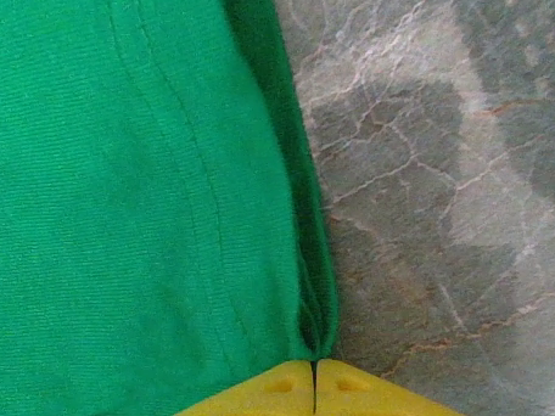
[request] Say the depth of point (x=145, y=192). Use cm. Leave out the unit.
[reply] 10
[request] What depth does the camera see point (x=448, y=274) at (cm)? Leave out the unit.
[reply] 9
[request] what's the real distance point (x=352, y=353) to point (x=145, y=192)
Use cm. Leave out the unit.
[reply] 6
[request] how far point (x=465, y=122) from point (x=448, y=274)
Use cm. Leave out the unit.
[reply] 3
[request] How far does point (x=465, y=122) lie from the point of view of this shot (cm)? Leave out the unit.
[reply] 9
